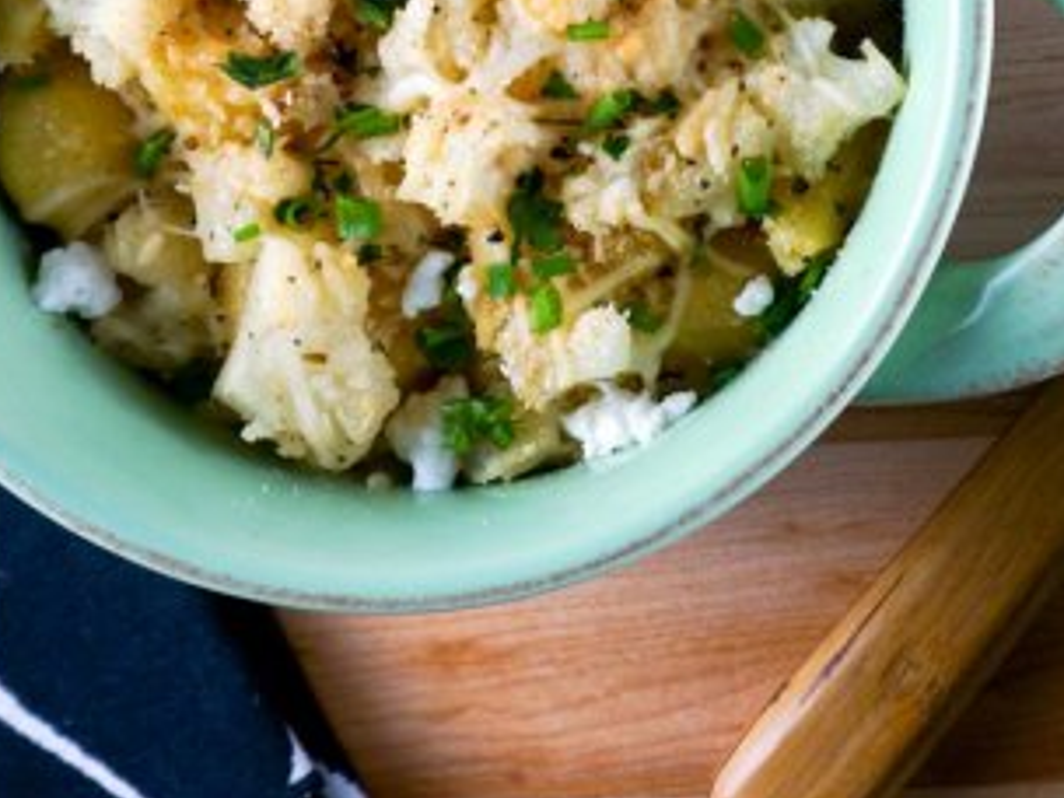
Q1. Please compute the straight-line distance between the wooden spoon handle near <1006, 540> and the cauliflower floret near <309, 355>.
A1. They're about 9.0 centimetres apart.

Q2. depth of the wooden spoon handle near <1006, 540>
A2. The depth is 44.1 centimetres.

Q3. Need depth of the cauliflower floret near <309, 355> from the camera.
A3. I'd say 40.5 centimetres.

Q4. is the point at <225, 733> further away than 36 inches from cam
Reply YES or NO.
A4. NO.

